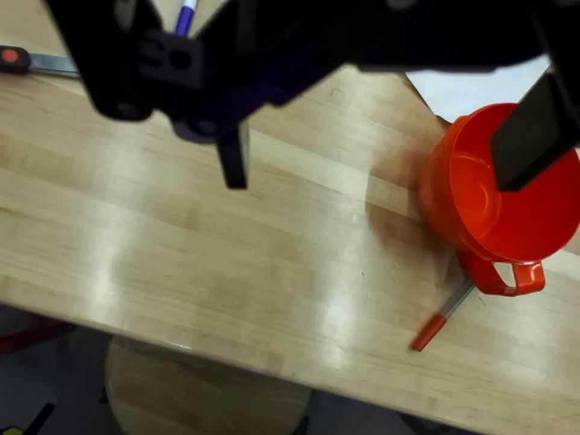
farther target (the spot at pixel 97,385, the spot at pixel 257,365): The spot at pixel 97,385
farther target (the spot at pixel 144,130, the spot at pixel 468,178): The spot at pixel 468,178
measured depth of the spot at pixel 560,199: 35.2 centimetres
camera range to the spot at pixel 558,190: 35.5 centimetres
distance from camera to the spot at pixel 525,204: 36.9 centimetres
